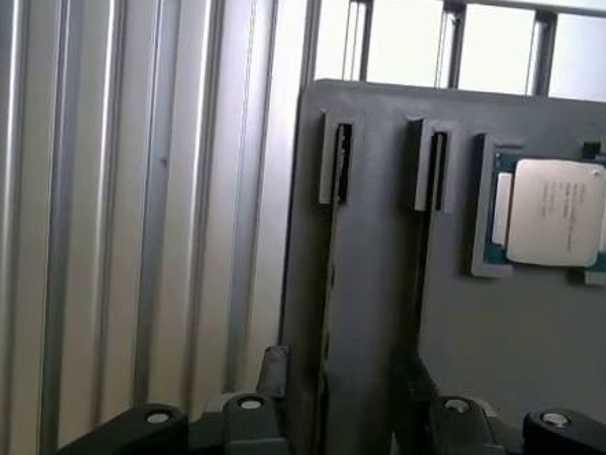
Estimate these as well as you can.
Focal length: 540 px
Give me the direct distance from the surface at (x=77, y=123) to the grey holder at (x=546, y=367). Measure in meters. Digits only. 0.226
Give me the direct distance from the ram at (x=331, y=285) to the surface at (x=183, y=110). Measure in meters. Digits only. 0.096
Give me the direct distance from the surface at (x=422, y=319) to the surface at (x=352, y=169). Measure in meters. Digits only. 0.068
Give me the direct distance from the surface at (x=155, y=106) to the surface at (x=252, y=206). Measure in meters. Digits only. 0.059
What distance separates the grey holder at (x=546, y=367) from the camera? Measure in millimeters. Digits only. 236
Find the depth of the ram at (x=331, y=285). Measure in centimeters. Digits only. 22.7
